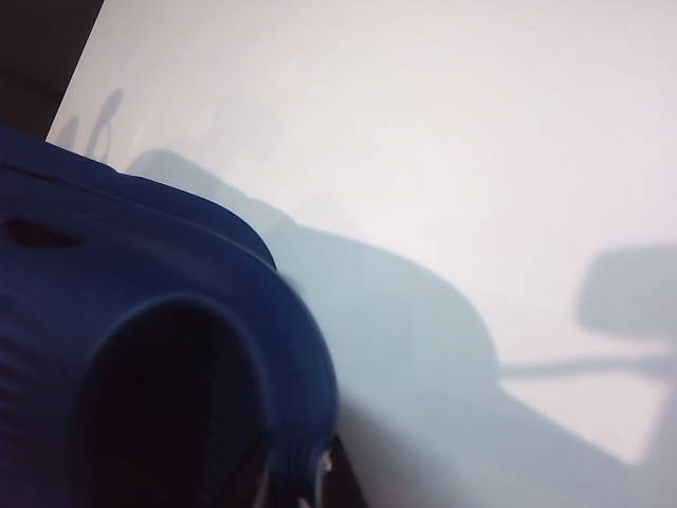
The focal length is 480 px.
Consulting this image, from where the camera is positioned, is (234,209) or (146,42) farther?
(146,42)

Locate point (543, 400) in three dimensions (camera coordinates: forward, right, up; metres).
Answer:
(0.156, 0.064, -0.048)

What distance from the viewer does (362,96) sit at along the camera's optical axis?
0.26m

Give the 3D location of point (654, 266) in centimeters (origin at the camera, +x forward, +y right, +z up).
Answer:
(14.6, 9.3, -0.4)

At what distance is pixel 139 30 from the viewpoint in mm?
564

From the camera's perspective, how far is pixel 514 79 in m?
0.20

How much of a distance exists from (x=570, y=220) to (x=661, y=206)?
0.087 ft

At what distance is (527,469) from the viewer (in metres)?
0.15

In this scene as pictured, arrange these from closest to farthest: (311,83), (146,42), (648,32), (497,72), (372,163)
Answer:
(648,32) < (497,72) < (372,163) < (311,83) < (146,42)

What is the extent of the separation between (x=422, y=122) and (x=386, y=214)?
0.05m

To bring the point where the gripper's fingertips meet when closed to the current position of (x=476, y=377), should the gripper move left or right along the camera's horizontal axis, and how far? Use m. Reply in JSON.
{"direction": "right", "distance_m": 0.056}

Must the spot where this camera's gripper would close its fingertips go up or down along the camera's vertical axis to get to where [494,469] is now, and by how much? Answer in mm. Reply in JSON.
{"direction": "down", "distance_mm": 35}

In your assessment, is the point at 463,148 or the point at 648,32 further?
the point at 463,148

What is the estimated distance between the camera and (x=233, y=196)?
32.0 centimetres

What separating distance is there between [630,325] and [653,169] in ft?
0.16

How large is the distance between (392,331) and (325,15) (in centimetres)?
21.3

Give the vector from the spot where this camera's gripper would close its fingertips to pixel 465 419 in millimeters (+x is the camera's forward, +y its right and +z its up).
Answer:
(76, 52, -22)

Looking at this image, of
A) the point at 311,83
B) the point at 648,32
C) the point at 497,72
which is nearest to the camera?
the point at 648,32

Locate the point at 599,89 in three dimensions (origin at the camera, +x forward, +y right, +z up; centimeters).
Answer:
(17.2, 9.1, 5.8)

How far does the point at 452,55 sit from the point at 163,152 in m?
0.28

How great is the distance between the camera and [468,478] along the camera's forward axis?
0.17m

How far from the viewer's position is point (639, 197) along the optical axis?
0.15m

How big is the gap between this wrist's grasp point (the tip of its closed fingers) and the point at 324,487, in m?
0.02

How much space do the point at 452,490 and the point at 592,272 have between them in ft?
0.29

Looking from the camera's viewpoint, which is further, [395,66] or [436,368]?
[395,66]

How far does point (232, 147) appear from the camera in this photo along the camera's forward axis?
34.0cm

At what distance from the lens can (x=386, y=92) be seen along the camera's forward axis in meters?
0.25
